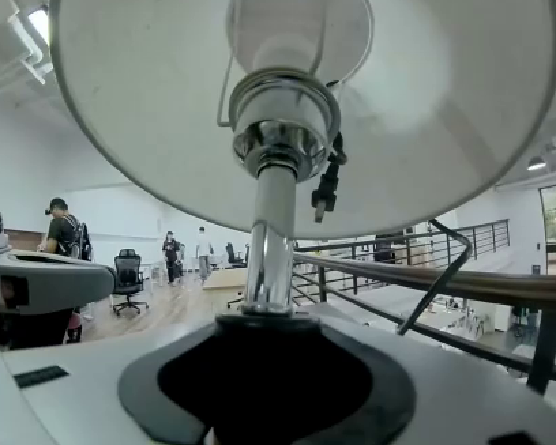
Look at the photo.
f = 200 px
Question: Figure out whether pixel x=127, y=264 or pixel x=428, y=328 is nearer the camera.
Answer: Weighing pixel x=428, y=328 against pixel x=127, y=264 for camera distance, the nearer is pixel x=428, y=328.

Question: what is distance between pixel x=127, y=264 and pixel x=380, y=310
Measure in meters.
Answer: distance from pixel x=127, y=264 to pixel x=380, y=310 is roughly 4.20 meters

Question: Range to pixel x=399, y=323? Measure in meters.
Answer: In camera coordinates, pixel x=399, y=323 has a depth of 0.74 meters.

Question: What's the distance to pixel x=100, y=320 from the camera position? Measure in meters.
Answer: The distance between the lens and pixel x=100, y=320 is 2.60 meters.

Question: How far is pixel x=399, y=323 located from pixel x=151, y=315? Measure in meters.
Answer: Between pixel x=399, y=323 and pixel x=151, y=315, the distance is 3.73 meters.

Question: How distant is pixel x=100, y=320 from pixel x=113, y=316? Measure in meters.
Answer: The direct distance between pixel x=113, y=316 and pixel x=100, y=320 works out to 0.25 meters.

